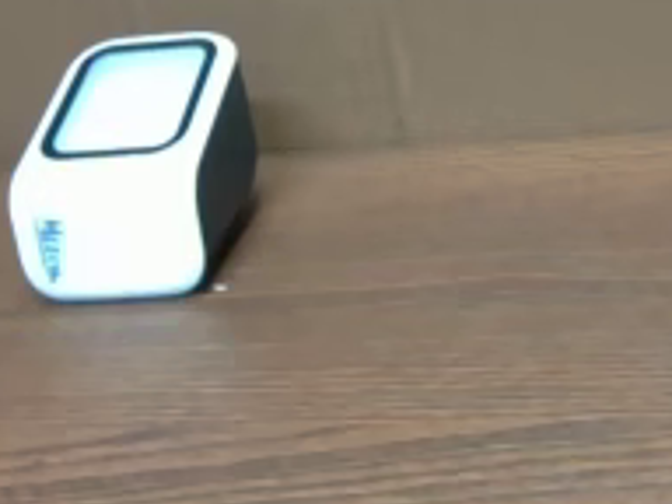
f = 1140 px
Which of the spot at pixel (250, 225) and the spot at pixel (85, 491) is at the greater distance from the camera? Out of the spot at pixel (250, 225) and the spot at pixel (85, 491), the one further from the camera is the spot at pixel (250, 225).
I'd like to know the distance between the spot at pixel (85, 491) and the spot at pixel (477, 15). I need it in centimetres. distance from the spot at pixel (85, 491) to the spot at pixel (477, 15) is roughly 31.8 centimetres
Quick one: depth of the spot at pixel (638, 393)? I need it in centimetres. The range from the camera to the spot at pixel (638, 393) is 40.8 centimetres.
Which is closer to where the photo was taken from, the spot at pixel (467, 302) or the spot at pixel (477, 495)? Between the spot at pixel (477, 495) and the spot at pixel (467, 302), the nearer to the camera turns out to be the spot at pixel (477, 495).
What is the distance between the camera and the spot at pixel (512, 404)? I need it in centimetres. The camera is separated from the spot at pixel (512, 404) by 42.2 centimetres.
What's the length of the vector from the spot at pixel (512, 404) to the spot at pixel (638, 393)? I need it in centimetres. Going straight from the spot at pixel (512, 404) to the spot at pixel (638, 393) covers 4.7 centimetres.
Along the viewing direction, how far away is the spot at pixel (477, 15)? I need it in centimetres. The scene depth at the spot at pixel (477, 15) is 60.6 centimetres.
